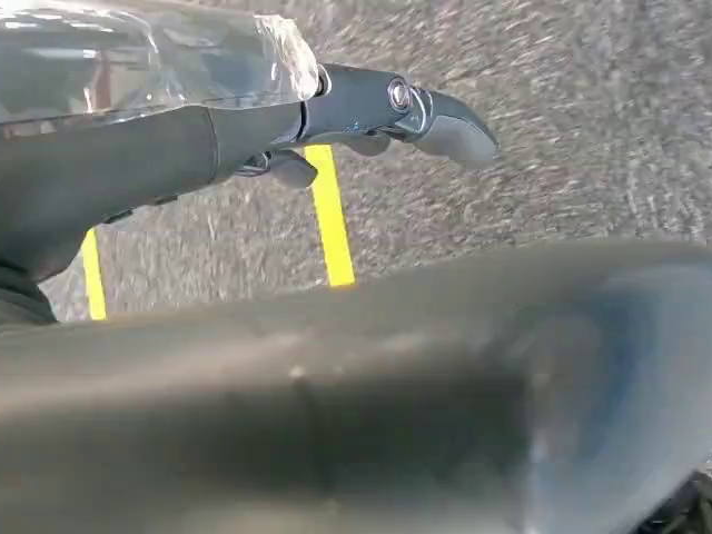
Q1. Estimate the camera's range to the spot at column 414, row 40. [centimetres] Round it. Say it as you would aloud.
A1. sixty centimetres

Q2. Where along the depth axis is the spot at column 648, row 122, counting from the camera? [centimetres] Round it. Say it as you would aloud.
A2. forty-nine centimetres

Q3. Estimate the camera's range to the spot at column 542, row 146. [centimetres] Round it. Say it as you would aloud.
A3. fifty-four centimetres

Q4. How far is the spot at column 533, row 152 located from the spot at column 648, row 122? [centimetres] Round it. Say it as you would aloud.
A4. twelve centimetres

Q5. Work out how far the spot at column 685, row 138 is from the camera's viewpoint. [centimetres] Round it. Say it as you would aloud.
A5. forty-eight centimetres

